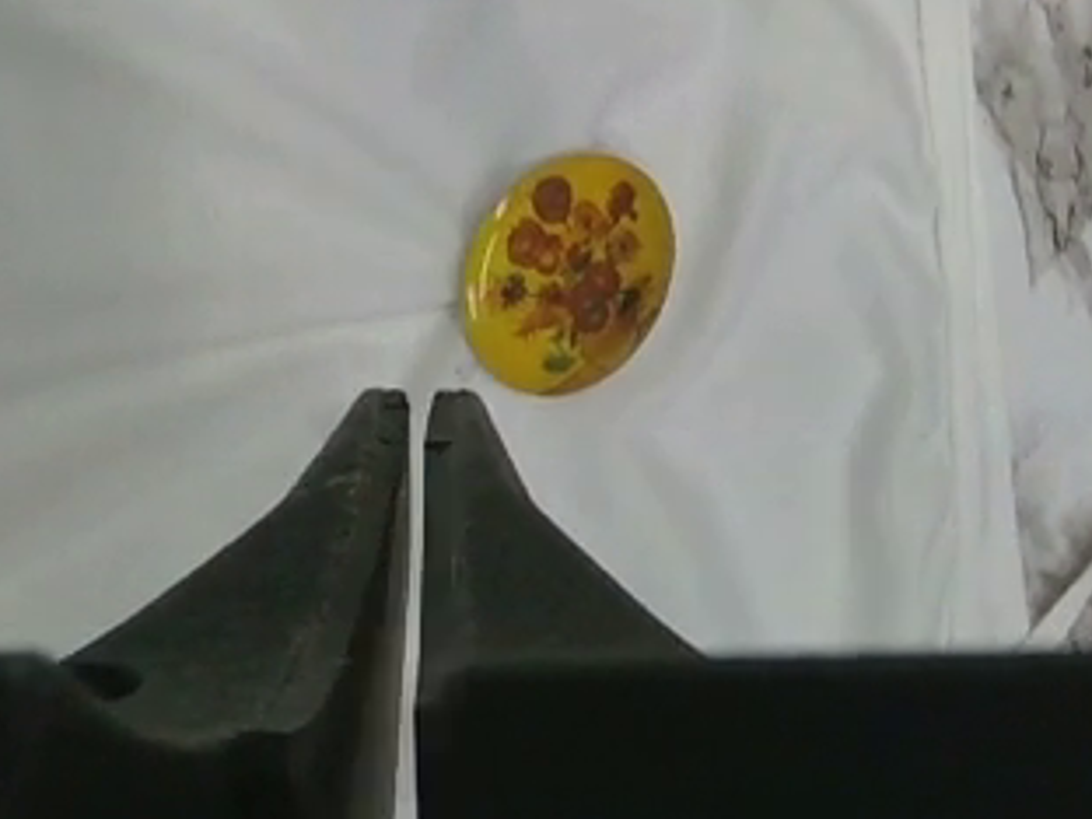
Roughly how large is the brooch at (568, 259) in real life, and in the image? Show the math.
True span ≈ 4.3 cm
Endpoints: (568, 155), (568, 393)
Span in pixels = 393 - 155 = 238 px
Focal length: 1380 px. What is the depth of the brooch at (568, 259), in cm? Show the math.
Distance from the camera = focal length * true span / span in pixels = 1380 * 4.3 / 238 = 24.9 cm
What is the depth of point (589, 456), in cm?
25.4
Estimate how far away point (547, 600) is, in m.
0.089
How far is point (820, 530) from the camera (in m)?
0.275
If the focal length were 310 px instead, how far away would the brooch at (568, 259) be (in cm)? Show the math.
Distance from the camera = focal length * true span / span in pixels = 310 * 4.3 / 238 = 5.6 cm
